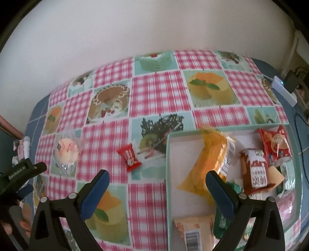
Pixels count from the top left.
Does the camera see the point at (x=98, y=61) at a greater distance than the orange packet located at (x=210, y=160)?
yes
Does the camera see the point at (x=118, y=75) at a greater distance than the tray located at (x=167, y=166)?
yes
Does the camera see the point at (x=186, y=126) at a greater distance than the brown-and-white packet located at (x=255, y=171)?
yes
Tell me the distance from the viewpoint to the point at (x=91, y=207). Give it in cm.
approx. 6.4 cm
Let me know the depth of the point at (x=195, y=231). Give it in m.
approx. 0.108 m
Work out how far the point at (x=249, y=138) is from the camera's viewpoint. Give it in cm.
approx. 17.0 cm
